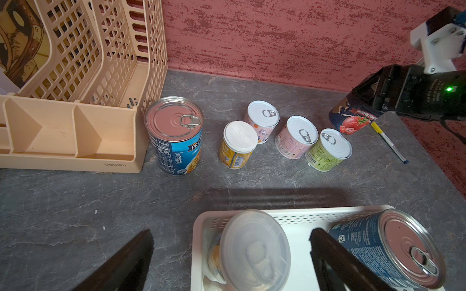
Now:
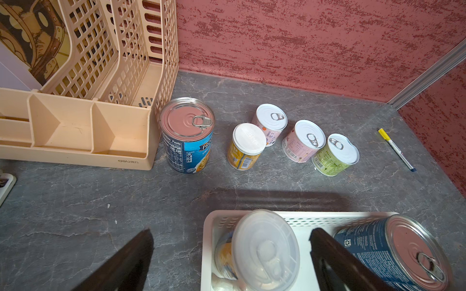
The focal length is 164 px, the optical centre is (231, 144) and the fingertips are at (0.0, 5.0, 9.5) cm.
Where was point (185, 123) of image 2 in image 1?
[172, 123]
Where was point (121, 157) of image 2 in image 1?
[107, 161]
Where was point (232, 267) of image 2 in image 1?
[221, 271]
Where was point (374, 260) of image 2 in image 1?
[367, 255]
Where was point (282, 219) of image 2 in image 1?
[272, 219]
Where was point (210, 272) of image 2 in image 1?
[200, 276]
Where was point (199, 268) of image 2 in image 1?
[190, 272]
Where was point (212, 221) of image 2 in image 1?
[202, 223]
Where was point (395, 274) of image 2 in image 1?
[387, 269]
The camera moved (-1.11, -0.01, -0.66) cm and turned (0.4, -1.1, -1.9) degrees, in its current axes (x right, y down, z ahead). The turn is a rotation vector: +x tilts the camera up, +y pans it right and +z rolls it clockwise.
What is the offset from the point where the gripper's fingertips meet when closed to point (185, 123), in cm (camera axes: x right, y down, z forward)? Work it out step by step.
Same point in image 1: (172, 123)
Lens distortion: small
With the camera's turn undone = (172, 123) rotated by (-0.4, 1.1, 1.9) degrees = (176, 122)
Shift in x = 176 - 185 = -9 px, too small to triangulate
Estimated depth: about 25.5 cm
Right of the camera: about -7.1 cm
Down from the camera: about -3.1 cm
From the fingertips = (right, down, depth) - fingertips = (-7.1, -3.1, 25.5) - (0.0, 5.0, 9.5) = (-7.1, -8.1, 16.0) cm
Between the fingers? no
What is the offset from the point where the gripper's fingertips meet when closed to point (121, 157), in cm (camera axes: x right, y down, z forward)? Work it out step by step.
Same point in image 1: (107, 161)
Lens distortion: small
With the camera's turn undone = (107, 161) rotated by (-0.4, 1.1, 1.9) degrees = (111, 158)
Shift in x = 111 - 121 = -10 px
Pixels from centre = 111 - 231 = -120 px
Depth = (focal length * move right - pixels from centre * move ahead) / shift = (164 * (-1.11) - (-120) * (-0.66)) / (-10) = (-182.04 - 79.2) / (-10) = -261.24 / (-10) = 26.1 cm
Right of the camera = (x - centre x) * depth / focal length = (121 - 231) * 26.1 / 164 = -17.5 cm
Down from the camera = (y - centre y) * depth / focal length = (157 - 144) * 26.1 / 164 = 2.1 cm
From the fingertips = (right, down, depth) - fingertips = (-17.5, 2.1, 26.1) - (0.0, 5.0, 9.5) = (-17.5, -2.9, 16.6) cm
Between the fingers? no
